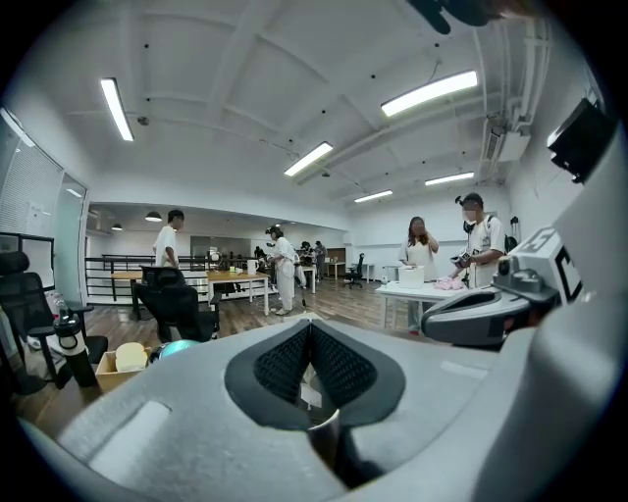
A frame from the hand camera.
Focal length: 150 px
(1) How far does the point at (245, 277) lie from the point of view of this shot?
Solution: That's 232.0 cm.
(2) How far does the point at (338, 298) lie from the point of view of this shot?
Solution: That's 364.3 cm.
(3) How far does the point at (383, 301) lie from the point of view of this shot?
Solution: That's 137.5 cm.
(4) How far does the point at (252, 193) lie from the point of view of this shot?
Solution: That's 366.2 cm.
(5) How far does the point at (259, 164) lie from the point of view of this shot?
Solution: That's 360.1 cm.
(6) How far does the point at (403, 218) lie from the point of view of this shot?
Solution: That's 465.3 cm.
